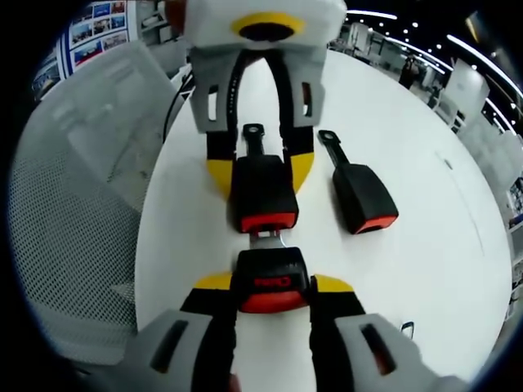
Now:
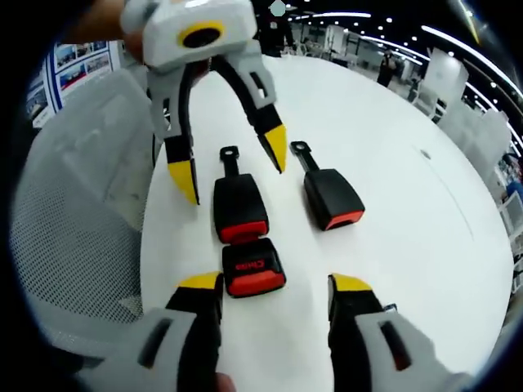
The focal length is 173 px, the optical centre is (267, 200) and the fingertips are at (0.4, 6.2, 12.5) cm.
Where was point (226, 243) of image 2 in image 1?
[245, 234]
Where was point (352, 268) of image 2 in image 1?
[377, 279]
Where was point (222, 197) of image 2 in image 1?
[243, 179]
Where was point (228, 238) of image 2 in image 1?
[248, 227]
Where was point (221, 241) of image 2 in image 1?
[238, 230]
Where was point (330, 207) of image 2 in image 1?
[365, 209]
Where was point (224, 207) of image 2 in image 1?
[245, 192]
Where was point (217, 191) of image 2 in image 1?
[238, 171]
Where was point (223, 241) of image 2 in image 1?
[241, 231]
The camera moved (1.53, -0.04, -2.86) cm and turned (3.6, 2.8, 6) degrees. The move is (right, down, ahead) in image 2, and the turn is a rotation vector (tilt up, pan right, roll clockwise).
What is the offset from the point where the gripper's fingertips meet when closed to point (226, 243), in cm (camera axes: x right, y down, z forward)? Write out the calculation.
Same point in image 1: (245, 234)
Lens distortion: too large to triangulate
Depth ≈ 16.2 cm
Right of the camera ≈ -3.9 cm
Down from the camera ≈ 4.3 cm
From the fingertips = (right, down, depth) − fingertips = (-3.9, 4.3, 16.2) − (0.4, 6.2, 12.5) = (-4.3, -1.9, 3.7) cm
Between the fingers? no
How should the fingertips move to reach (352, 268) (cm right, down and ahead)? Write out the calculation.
Same point in image 1: (377, 279)
Lens distortion: too large to triangulate
Depth ≈ 15.4 cm
Right of the camera ≈ 8.8 cm
Down from the camera ≈ 7.1 cm
From the fingertips = (right, down, depth) − fingertips = (8.8, 7.1, 15.4) − (0.4, 6.2, 12.5) = (8.4, 0.9, 2.9) cm
Between the fingers? no
